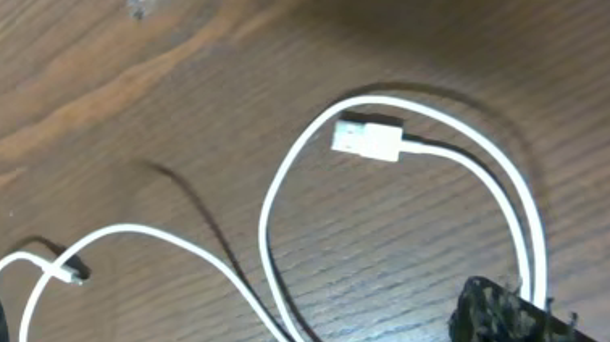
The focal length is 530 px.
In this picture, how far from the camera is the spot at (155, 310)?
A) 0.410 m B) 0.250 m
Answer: B) 0.250 m
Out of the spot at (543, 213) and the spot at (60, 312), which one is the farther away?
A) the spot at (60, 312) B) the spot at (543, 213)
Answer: A) the spot at (60, 312)
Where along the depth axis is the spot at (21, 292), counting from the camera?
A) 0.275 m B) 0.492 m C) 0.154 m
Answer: A) 0.275 m
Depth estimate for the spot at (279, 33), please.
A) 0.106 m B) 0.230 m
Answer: B) 0.230 m
